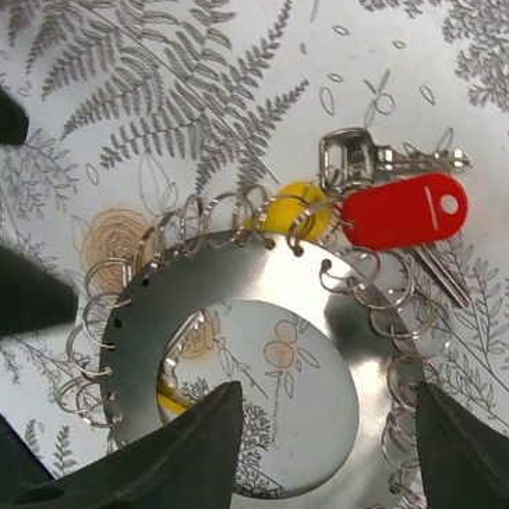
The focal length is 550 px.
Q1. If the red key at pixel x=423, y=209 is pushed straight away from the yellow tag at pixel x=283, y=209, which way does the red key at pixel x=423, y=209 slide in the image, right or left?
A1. right

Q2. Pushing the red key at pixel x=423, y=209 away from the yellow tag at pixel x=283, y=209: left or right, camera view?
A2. right

